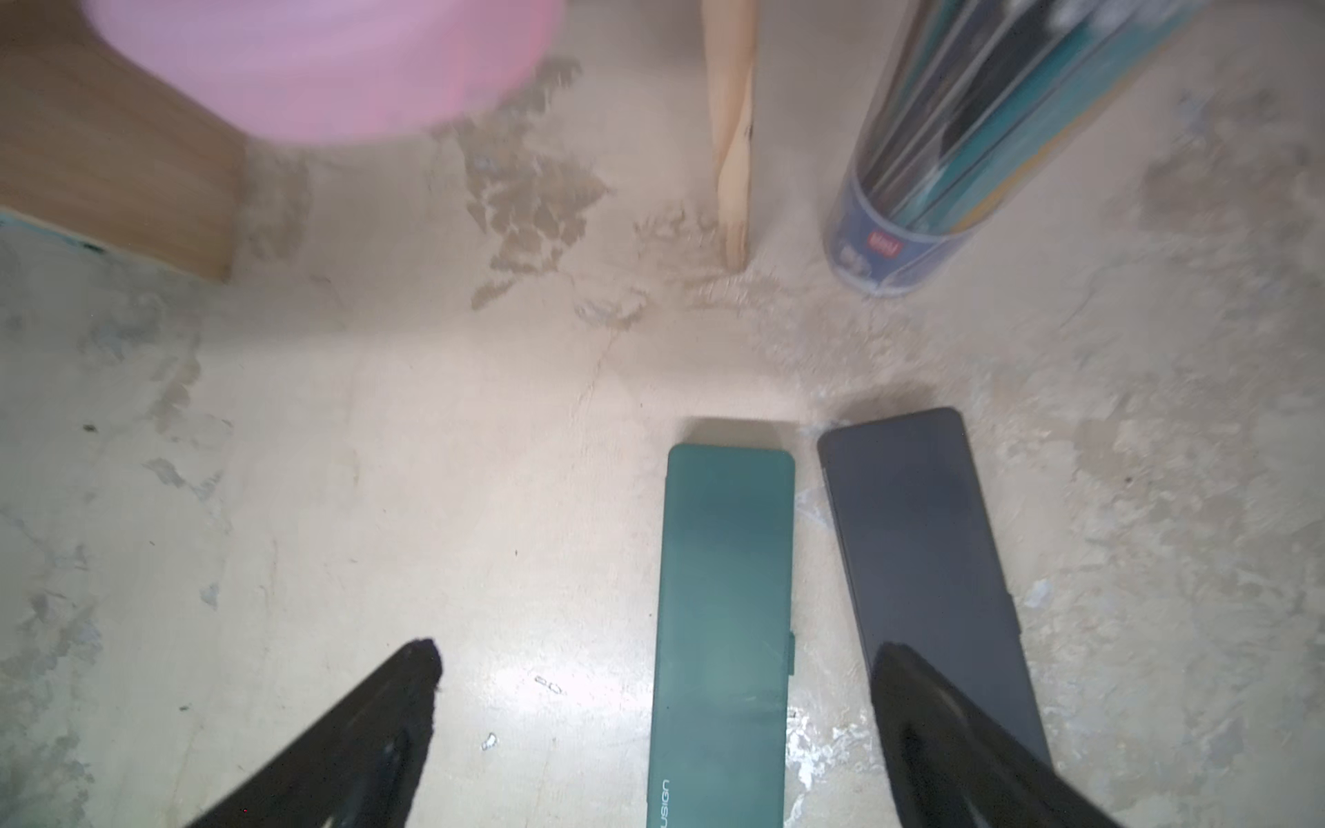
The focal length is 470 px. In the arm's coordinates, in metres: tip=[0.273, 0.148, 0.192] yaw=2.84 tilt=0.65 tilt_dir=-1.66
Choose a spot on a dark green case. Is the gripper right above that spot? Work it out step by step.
Dark green case: at (724, 590)
Where the gripper would land: (704, 563)
Gap right in the picture ≈ 0.010 m
Gap up in the picture ≈ -0.013 m
Picture right, in the arm's axes = (cos(yaw), sin(yaw)) = (cos(2.84), sin(2.84)) = (-0.955, 0.297)
Picture up, in the arm's axes = (-sin(yaw), cos(yaw)) = (-0.297, -0.955)
Move = gap right · picture right + gap up · picture up = 0.010 · (-0.955, 0.297) + (-0.013) · (-0.297, -0.955) = (-0.006, 0.015) m
New position = tip + move = (0.273, 0.148) + (-0.006, 0.015) = (0.267, 0.163) m
Length of the move = √((-0.006)² + 0.015²) = 0.016 m
Lined up (within 0.02 m)? 0.016 < 0.02, so yes
